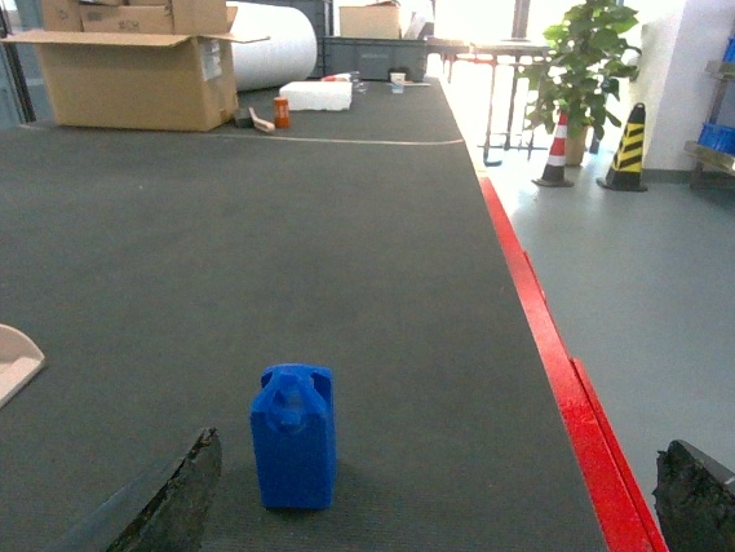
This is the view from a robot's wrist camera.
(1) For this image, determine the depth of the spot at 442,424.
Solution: 39.0 centimeters
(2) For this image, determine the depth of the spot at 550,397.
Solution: 41.9 centimeters
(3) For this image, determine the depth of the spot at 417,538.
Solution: 29.6 centimeters
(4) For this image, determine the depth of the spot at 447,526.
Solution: 30.2 centimeters
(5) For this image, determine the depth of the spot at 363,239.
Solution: 75.8 centimeters
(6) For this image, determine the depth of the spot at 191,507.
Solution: 7.4 centimeters
